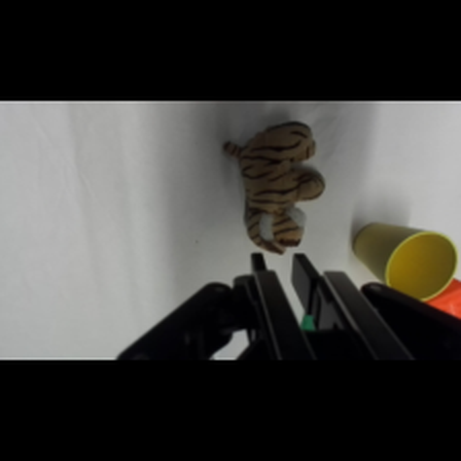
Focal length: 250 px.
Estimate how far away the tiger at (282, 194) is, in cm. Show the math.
Actual size ≈ 12.3 cm
Opposite edges: (265, 129), (296, 242)
Size in pixels = sqrt((296 - 265)^2 + (242 - 129)^2) = 117 px
Depth = focal length * actual size / size in pixels = 250 * 12.3 / 117 = 26.3 cm
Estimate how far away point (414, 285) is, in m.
0.287
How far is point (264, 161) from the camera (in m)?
0.261
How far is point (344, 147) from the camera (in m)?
0.306
